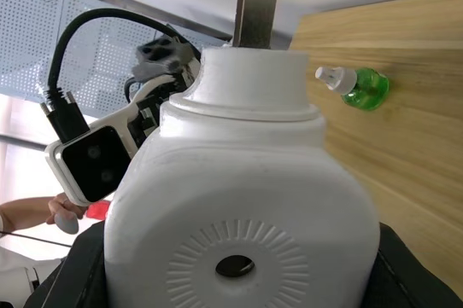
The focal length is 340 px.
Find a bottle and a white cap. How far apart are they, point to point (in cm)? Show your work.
Bottle: pixel (362, 87), depth ≈ 37.8 cm
White cap: pixel (339, 79), depth ≈ 37.7 cm
Gap in the image plane ≈ 2.8 cm
Depth gap = 37.8 - 37.7 = 0.1 cm
Total distance = √(gap in the image plane² + depth gap²) = √(2.8² + 0.1²) = 2.8 cm
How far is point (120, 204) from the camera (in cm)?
6.5
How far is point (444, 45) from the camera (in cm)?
32.5
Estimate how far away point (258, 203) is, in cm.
6.4
